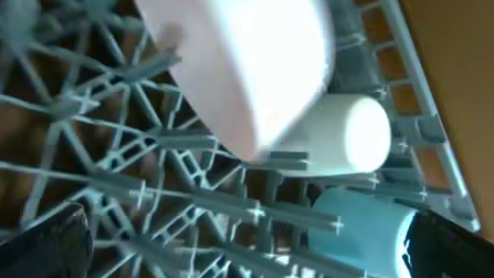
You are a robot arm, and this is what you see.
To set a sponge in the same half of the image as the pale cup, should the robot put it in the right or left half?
right

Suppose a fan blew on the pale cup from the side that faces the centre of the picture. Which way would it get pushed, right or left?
right

